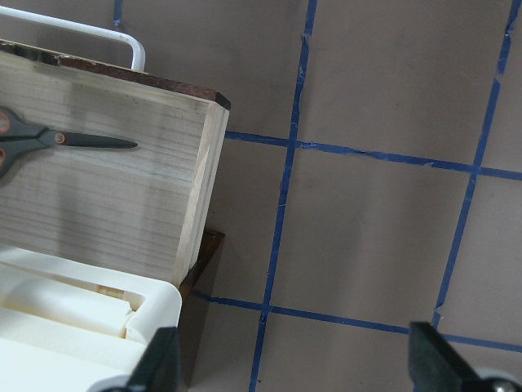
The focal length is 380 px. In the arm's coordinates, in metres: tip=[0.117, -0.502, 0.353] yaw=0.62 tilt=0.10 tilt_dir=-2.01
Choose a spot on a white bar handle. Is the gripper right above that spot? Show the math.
White bar handle: at (139, 52)
Going straight down, the gripper lands at: (295, 201)
Offset right in the picture ~ -0.141 m
Offset up in the picture ~ 0.164 m
Picture right, in the arm's axes = (cos(yaw), sin(yaw)) = (cos(0.62), sin(0.62)) = (0.814, 0.581)
Picture up, in the arm's axes = (-sin(yaw), cos(yaw)) = (-0.581, 0.814)
Move = offset right * picture right + offset up * picture up = -0.141 * (0.814, 0.581) + 0.164 * (-0.581, 0.814) = (-0.210, 0.052) m
Goal = tip + move = (0.117, -0.502) + (-0.210, 0.052) = (-0.093, -0.450) m
Length of the move = sqrt((-0.210)**2 + 0.052**2) = 0.216 m
Lined up (within 0.02 m)? 0.216 >= 0.02, so no
